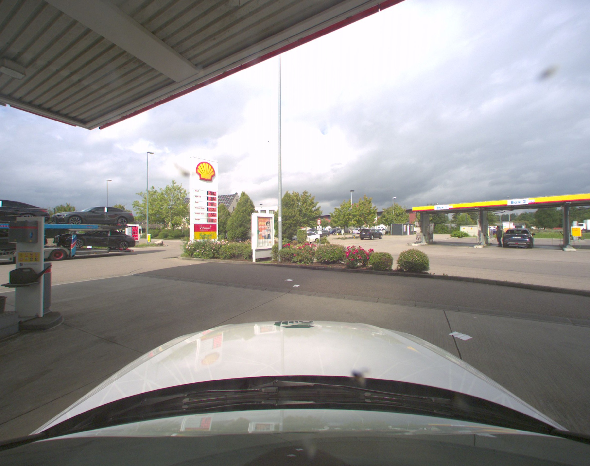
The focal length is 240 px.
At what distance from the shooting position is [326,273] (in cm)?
899

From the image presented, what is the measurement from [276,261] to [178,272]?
4793 millimetres

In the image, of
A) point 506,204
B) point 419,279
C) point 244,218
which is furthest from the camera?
point 244,218

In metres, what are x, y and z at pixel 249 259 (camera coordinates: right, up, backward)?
(-2.66, -1.48, -13.74)

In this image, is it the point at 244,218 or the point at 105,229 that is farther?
the point at 244,218

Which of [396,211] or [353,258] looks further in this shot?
[396,211]

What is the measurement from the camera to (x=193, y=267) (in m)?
11.3

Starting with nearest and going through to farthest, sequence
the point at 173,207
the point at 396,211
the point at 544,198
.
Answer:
the point at 544,198 < the point at 396,211 < the point at 173,207

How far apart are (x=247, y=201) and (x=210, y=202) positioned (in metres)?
15.8

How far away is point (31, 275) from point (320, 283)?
6221 millimetres

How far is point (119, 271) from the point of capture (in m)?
10.5

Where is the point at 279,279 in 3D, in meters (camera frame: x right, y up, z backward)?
(-0.53, -1.52, -7.93)

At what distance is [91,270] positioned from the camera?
1074 centimetres

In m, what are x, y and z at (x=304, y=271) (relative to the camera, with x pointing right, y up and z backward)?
(0.37, -1.49, -9.40)

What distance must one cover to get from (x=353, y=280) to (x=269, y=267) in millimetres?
4287

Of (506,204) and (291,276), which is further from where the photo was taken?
(506,204)

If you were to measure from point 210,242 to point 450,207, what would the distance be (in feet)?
65.4

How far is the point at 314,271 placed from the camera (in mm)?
9523

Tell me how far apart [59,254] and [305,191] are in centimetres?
2573

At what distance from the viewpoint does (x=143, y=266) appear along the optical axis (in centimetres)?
1203

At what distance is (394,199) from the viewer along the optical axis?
53.2m

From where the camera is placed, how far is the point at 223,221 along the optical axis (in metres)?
37.6

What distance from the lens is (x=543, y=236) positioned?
30464 mm
